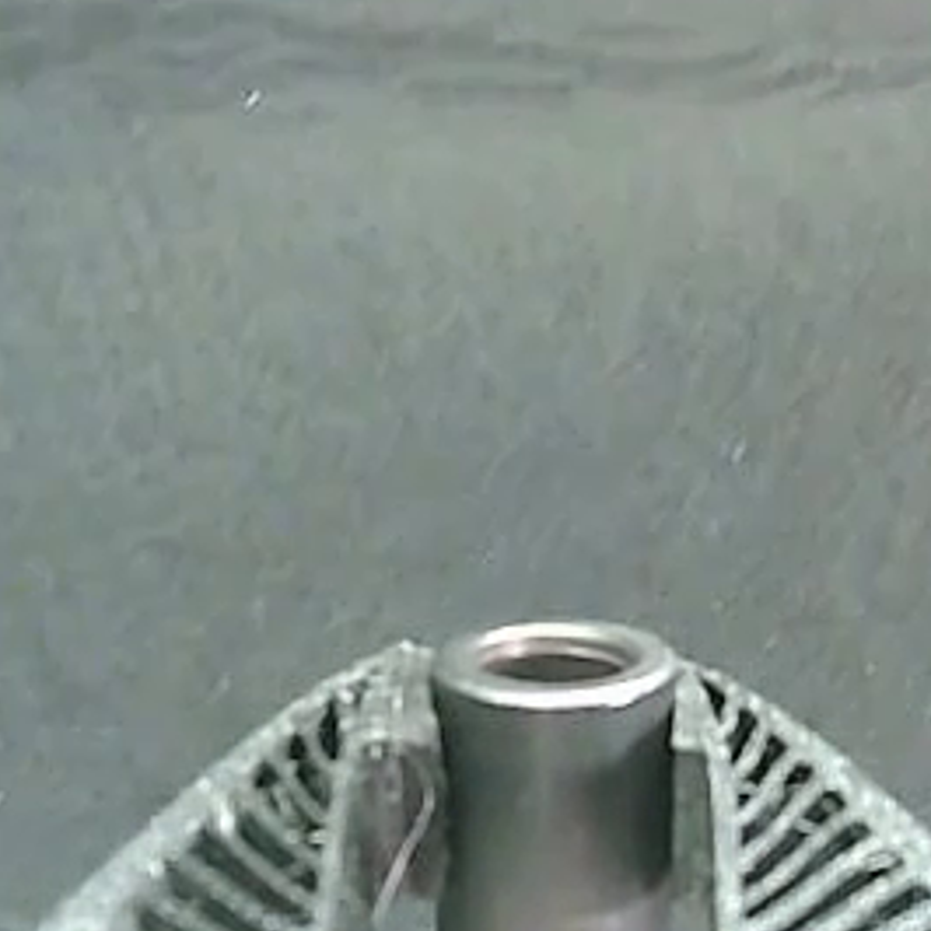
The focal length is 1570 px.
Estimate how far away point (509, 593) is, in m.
0.232
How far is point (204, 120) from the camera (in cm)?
23.8
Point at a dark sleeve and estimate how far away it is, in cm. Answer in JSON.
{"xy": [551, 866], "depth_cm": 12.5}
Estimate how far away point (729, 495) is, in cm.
26.4
